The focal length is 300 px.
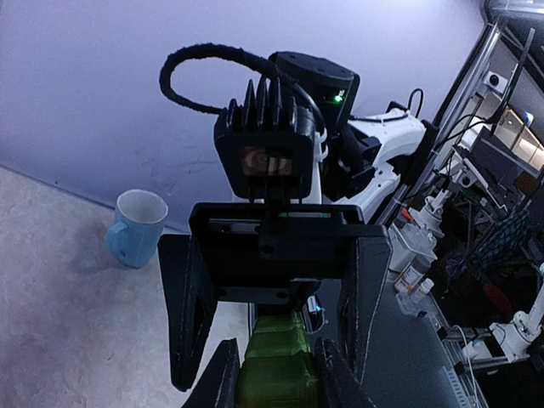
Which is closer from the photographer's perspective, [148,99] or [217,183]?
[148,99]

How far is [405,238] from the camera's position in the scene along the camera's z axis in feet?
2.566

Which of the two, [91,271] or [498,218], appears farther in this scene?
[498,218]

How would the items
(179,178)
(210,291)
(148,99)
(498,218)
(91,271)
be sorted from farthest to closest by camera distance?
(498,218) → (179,178) → (148,99) → (91,271) → (210,291)

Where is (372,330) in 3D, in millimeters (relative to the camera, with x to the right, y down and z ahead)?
(211, 265, 575)

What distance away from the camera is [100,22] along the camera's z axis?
1.392ft

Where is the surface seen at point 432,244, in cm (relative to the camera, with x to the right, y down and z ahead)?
(45.4, 11.3, 77.2)

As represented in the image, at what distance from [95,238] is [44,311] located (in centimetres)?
18.0

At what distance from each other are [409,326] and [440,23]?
681 mm

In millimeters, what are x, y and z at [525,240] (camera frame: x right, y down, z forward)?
(2567, 359, 2282)

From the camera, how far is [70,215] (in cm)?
48.1

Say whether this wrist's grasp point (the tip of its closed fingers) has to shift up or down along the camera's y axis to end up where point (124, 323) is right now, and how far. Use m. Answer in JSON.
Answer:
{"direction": "down", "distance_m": 0.119}

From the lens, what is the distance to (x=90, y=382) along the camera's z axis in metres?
0.276

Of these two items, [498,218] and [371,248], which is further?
[498,218]

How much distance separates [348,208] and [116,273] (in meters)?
0.415

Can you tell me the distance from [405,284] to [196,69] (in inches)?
27.66

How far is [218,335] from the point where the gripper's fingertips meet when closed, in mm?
377

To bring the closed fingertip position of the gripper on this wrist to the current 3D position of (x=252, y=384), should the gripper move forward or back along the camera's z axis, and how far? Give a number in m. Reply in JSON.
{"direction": "back", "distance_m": 0.026}

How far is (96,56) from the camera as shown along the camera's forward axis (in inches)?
18.05

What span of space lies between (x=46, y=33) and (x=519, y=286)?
3.799 m

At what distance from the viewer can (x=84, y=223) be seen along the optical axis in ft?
1.585

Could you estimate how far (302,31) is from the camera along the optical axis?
1.568ft

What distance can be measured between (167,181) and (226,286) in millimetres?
487

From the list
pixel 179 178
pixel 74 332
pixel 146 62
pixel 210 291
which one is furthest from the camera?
pixel 179 178

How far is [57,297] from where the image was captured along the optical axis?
34.3cm

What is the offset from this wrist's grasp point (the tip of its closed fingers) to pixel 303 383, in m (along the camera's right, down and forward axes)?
(0.007, -0.005, -0.027)

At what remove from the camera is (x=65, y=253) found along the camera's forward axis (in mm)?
409
